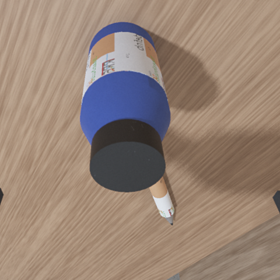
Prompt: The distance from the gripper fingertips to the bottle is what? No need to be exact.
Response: Around 33 millimeters.

